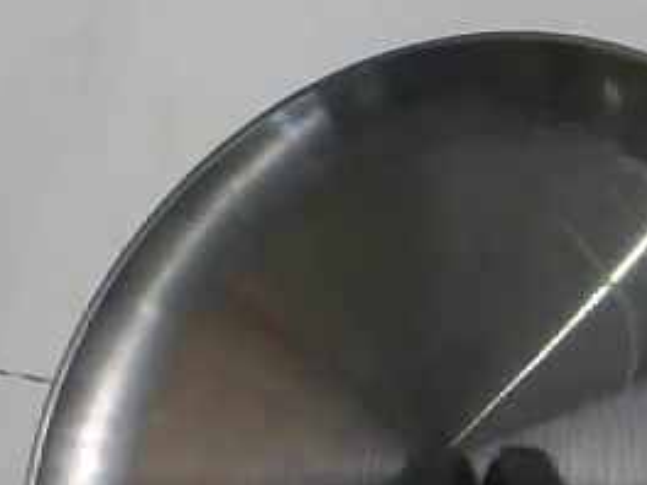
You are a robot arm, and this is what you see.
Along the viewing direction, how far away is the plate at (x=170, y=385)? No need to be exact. 386 millimeters
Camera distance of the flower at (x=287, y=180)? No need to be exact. no flower in view
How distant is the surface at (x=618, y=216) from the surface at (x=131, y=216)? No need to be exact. 177 millimeters
